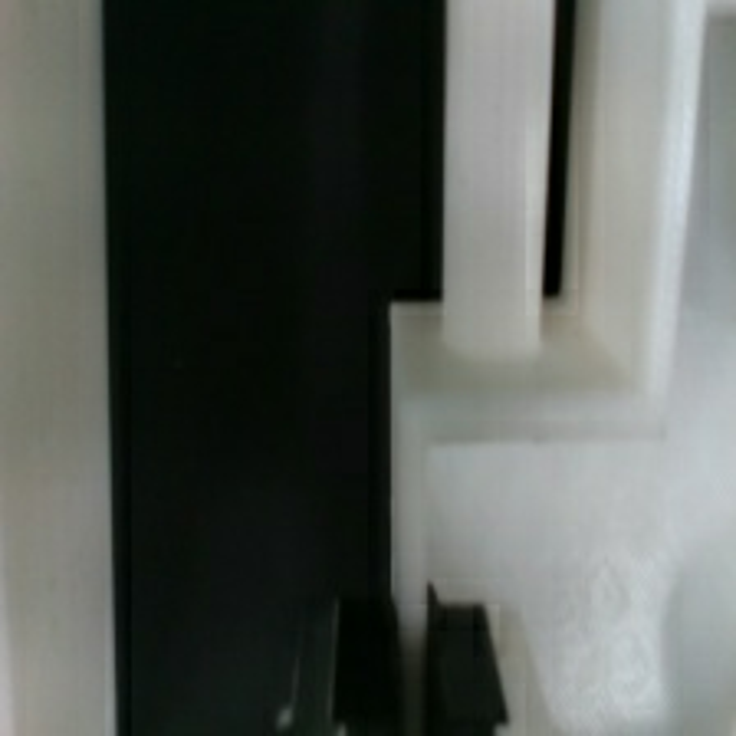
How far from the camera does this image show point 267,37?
0.09m
